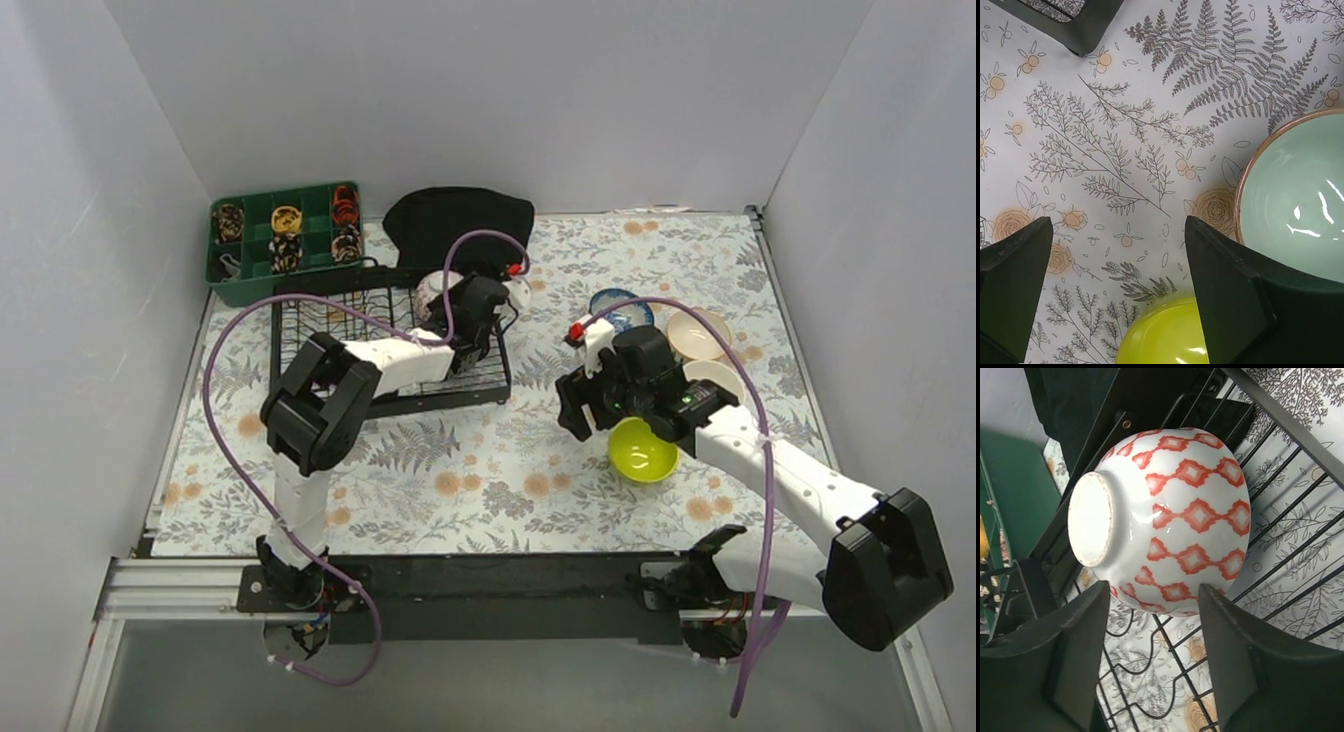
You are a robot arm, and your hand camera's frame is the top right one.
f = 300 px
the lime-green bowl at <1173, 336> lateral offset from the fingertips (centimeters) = right: 4.1
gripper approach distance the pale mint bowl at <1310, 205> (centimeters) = 4.3
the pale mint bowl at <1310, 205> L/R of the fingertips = right
